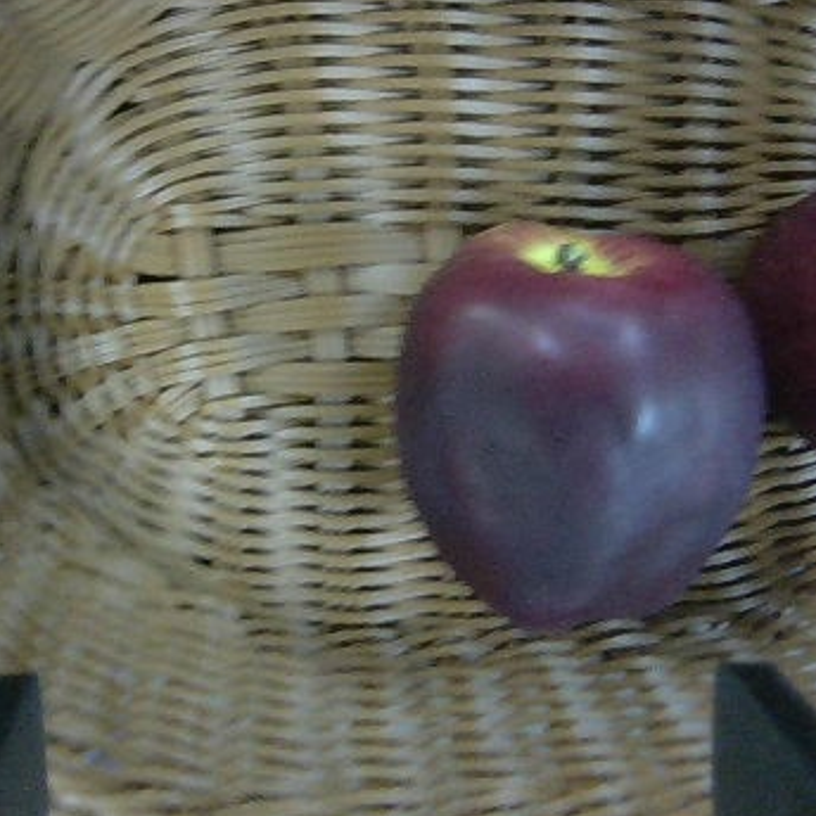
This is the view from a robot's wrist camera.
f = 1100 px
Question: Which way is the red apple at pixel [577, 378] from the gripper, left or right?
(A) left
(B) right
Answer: (B)

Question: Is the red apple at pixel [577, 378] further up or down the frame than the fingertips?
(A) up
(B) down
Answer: (A)

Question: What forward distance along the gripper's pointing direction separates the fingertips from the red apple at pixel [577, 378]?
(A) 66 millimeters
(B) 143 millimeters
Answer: (A)

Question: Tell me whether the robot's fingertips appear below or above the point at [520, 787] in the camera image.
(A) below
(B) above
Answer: (B)

